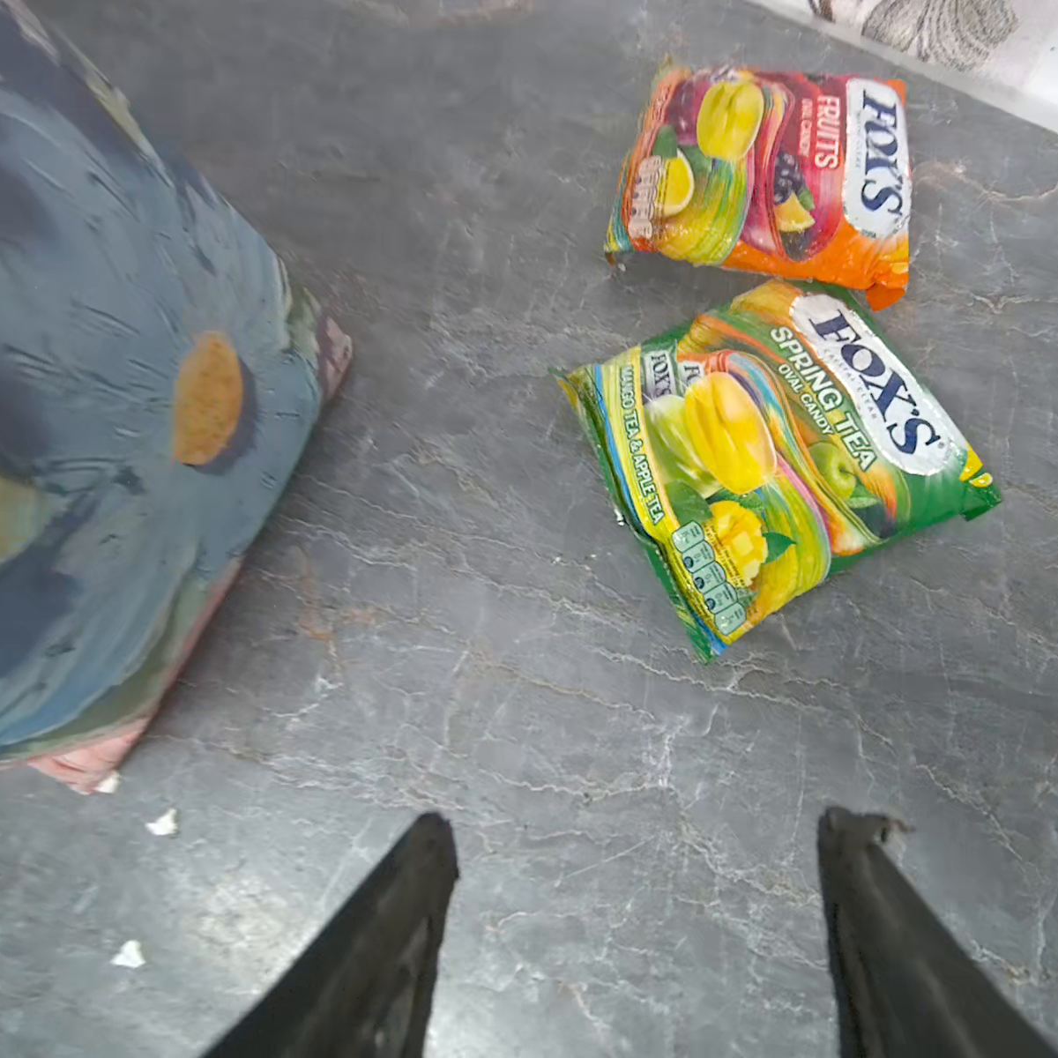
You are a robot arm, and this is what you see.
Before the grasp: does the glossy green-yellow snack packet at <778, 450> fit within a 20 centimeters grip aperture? yes
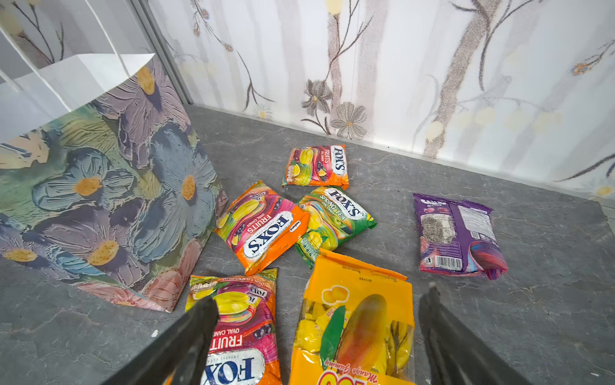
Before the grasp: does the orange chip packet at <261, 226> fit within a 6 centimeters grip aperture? no
